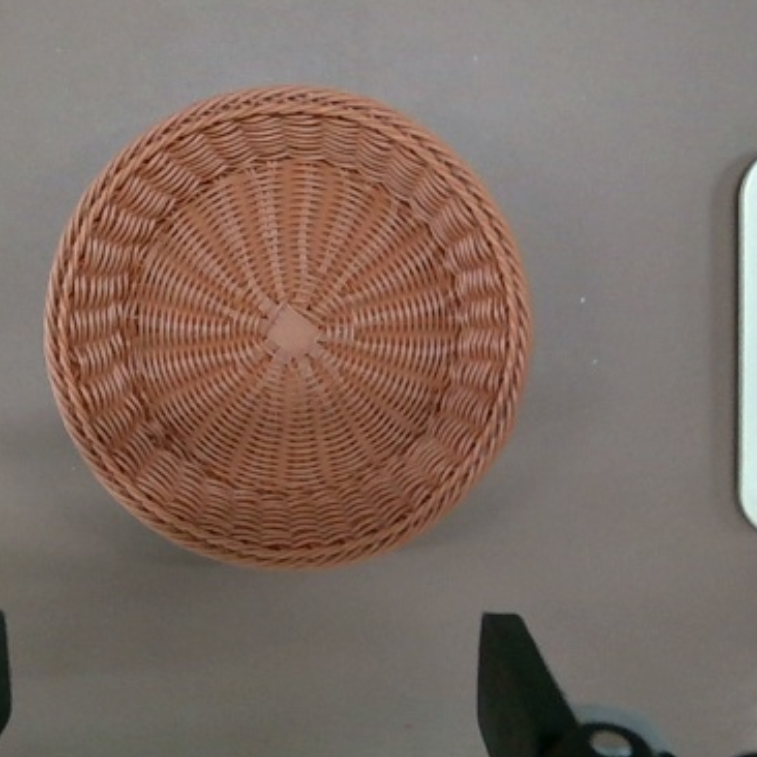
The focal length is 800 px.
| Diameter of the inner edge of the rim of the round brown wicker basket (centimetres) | 27.2 |
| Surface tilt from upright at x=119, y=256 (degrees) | 33 |
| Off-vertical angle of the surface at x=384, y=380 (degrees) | 88 |
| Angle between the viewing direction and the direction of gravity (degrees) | 11 |
